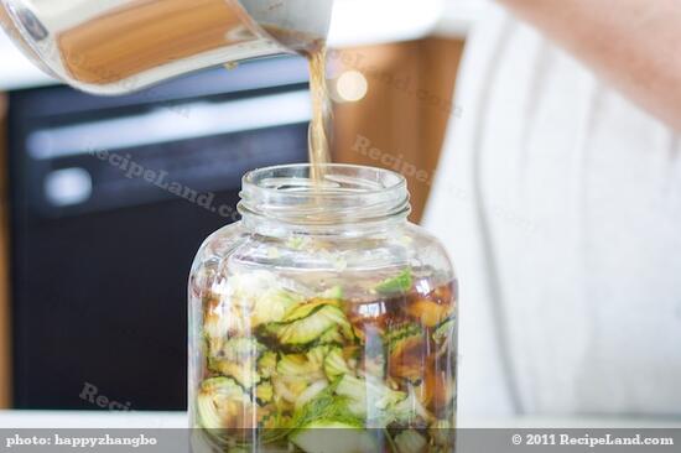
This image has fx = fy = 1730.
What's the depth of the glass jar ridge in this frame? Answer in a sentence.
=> The glass jar ridge sits about 42.6in away.
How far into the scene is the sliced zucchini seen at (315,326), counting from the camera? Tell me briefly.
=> Roughly 40.8in.
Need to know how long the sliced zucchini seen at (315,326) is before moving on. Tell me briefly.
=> Around 1.6in, longest side.
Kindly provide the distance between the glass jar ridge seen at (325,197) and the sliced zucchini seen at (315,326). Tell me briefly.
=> About 3.6in apart.
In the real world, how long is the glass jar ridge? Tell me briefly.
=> Maybe 4.1in.
